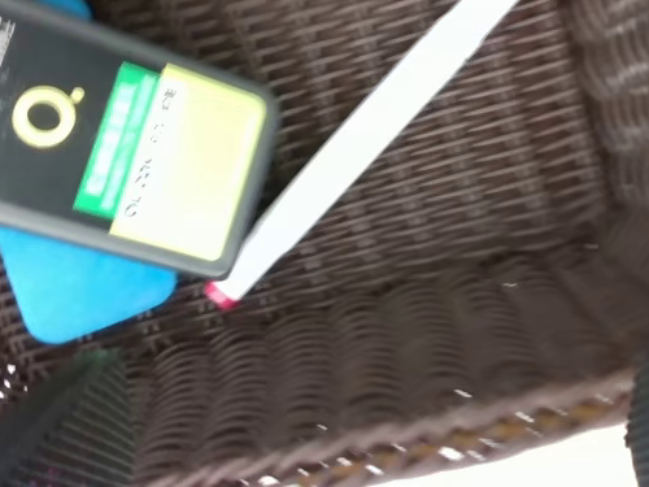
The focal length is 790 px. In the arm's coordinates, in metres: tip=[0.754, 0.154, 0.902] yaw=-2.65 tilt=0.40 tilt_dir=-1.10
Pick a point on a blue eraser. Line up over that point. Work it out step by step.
Blue eraser: at (73, 291)
Where the gripper would land: (361, 268)
Offset right in the image ≈ -0.090 m
Offset up in the image ≈ -0.004 m
Image right, in the arm's axes = (cos(yaw), sin(yaw)) = (cos(-2.65), sin(-2.65)) = (-0.882, -0.472)
Image up, in the arm's axes = (-sin(yaw), cos(yaw)) = (0.472, -0.882)
Move = offset right × image right + offset up × image up = -0.090 × (-0.882, -0.472) + (-0.004) × (0.472, -0.882) = (0.077, 0.046) m
Target = tip + move = (0.754, 0.154) + (0.077, 0.046) = (0.831, 0.200) m
Length of the move = √(0.077² + 0.046²) = 0.090 m
Lined up already (within 0.02 m)? 0.090 ≥ 0.02, so no
